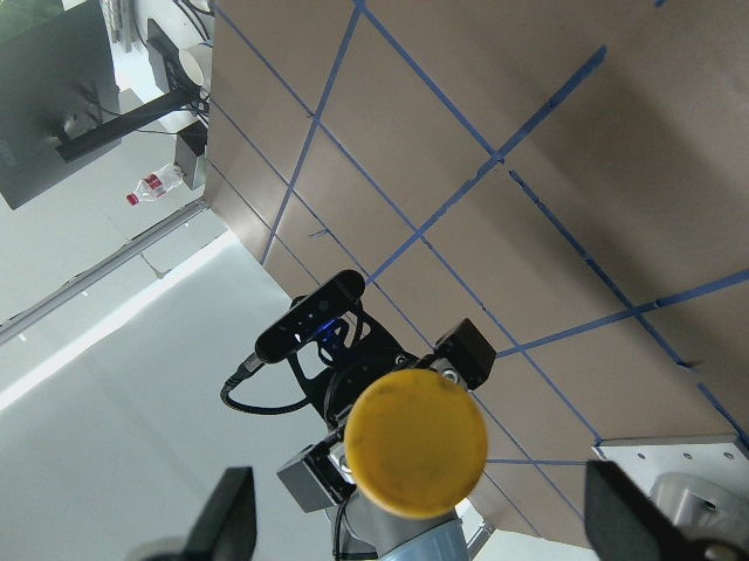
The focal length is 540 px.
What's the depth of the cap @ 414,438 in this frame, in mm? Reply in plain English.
Looking through the camera, the cap @ 414,438 is about 190 mm away.
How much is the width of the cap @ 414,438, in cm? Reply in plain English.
Side to side, the width of the cap @ 414,438 is about 5.0 cm.
